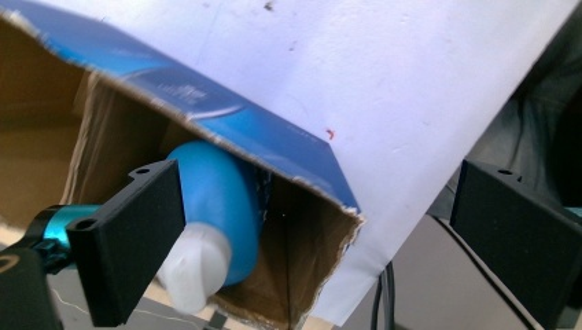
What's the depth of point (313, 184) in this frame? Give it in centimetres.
15.6 cm

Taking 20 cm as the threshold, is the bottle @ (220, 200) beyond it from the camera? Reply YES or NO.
NO

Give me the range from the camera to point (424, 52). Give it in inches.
11.5 in

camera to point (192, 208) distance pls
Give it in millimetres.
148 mm

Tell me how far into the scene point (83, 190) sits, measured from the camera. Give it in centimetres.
16.4 cm

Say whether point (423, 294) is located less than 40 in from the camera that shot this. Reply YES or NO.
NO

